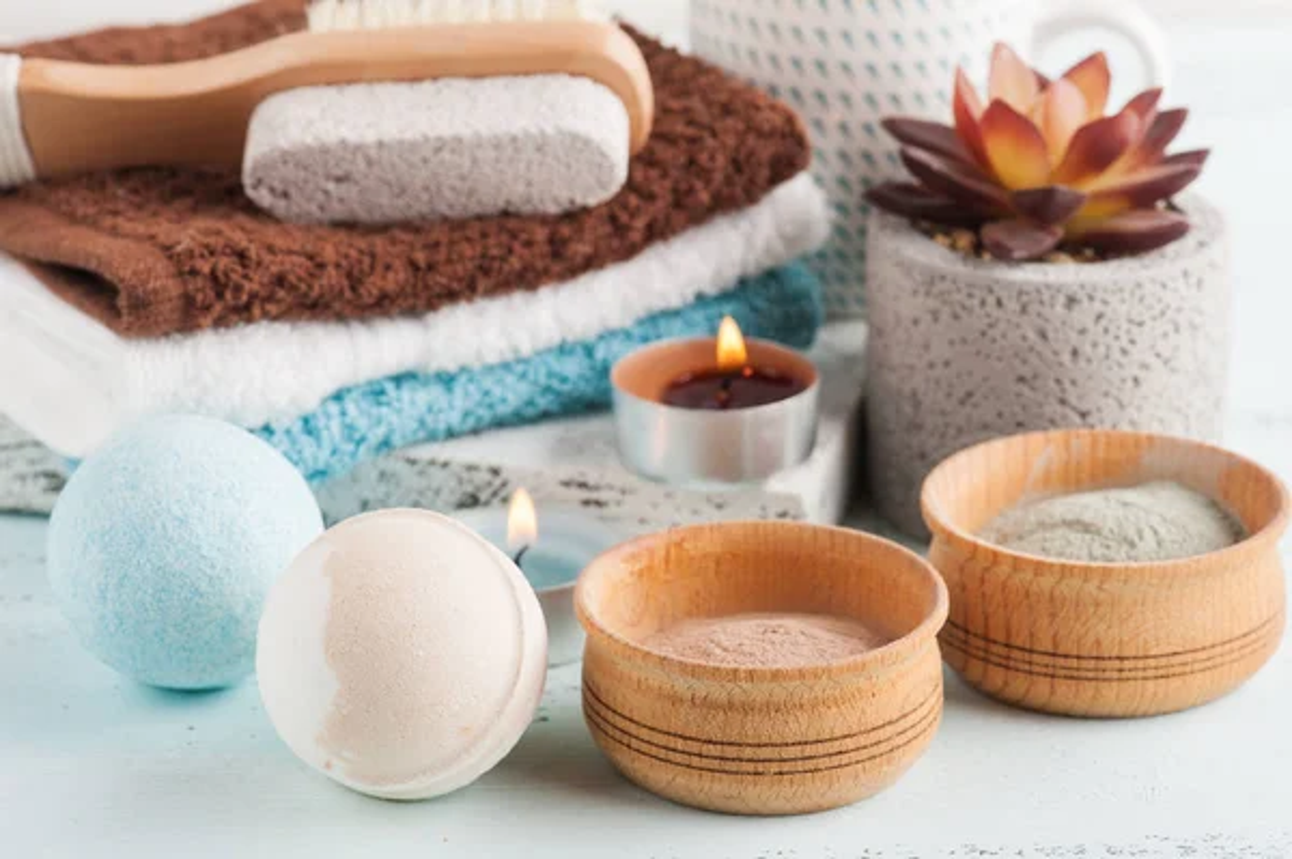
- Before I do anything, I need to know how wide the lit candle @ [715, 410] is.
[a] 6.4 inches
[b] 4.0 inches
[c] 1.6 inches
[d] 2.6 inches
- [c]
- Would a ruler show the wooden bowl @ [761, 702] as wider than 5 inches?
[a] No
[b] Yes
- [a]
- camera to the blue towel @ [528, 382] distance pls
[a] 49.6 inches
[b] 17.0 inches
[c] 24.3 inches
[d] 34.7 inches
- [c]
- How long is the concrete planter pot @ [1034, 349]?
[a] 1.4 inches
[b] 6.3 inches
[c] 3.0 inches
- [c]
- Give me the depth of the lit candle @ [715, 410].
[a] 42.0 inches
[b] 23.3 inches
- [b]
